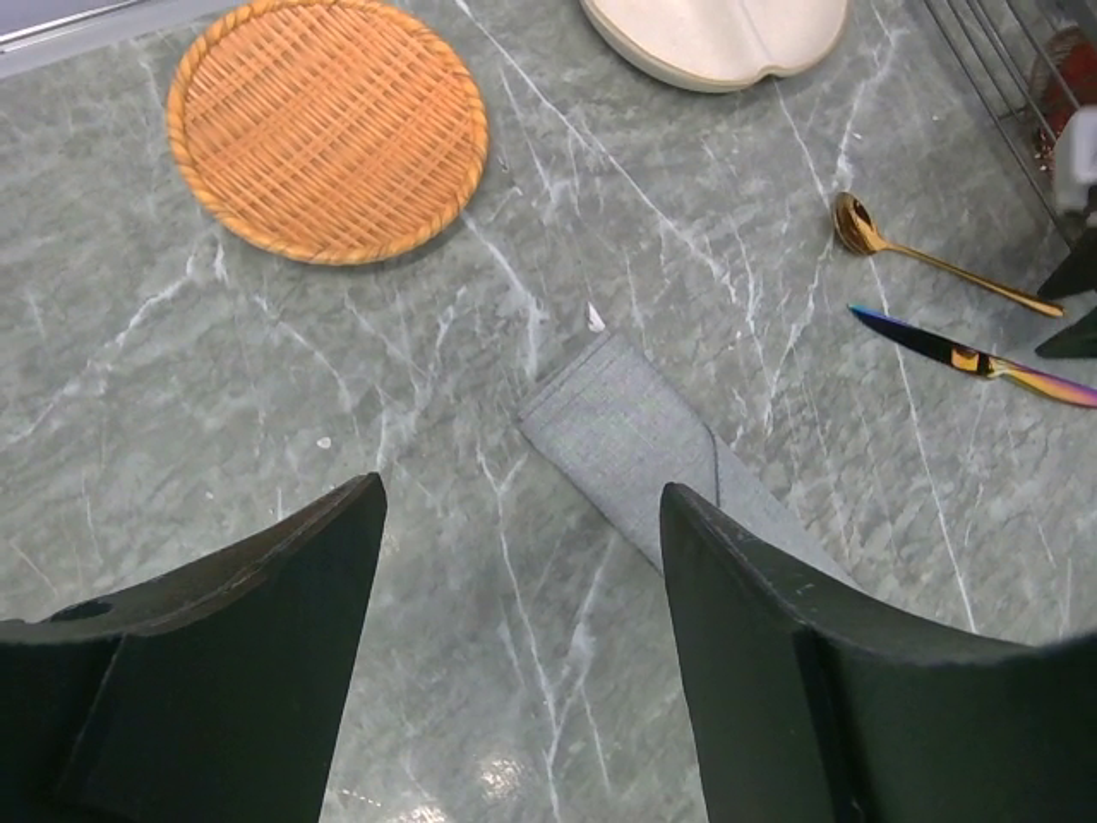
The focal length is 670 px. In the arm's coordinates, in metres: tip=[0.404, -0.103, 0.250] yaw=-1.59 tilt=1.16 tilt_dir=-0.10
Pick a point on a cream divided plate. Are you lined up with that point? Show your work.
Cream divided plate: pixel (720, 35)
Going straight down, the gripper lands at: (454, 557)
Error right in the picture ≈ 0.159 m
Error up in the picture ≈ 0.351 m
Picture right, in the arm's axes = (cos(yaw), sin(yaw)) = (cos(-1.59), sin(-1.59)) = (-0.019, -1.000)
Picture up, in the arm's axes = (-sin(yaw), cos(yaw)) = (1.000, -0.019)
Move = error right · picture right + error up · picture up = 0.159 · (-0.019, -1.000) + 0.351 · (1.000, -0.019) = (0.348, -0.166) m
Goal = tip + move = (0.404, -0.103) + (0.348, -0.166) = (0.752, -0.269) m
Distance to move = √(0.348² + (-0.166)²) = 0.386 m
Lined up (within 0.02 m)? 0.386 ≥ 0.02, so no
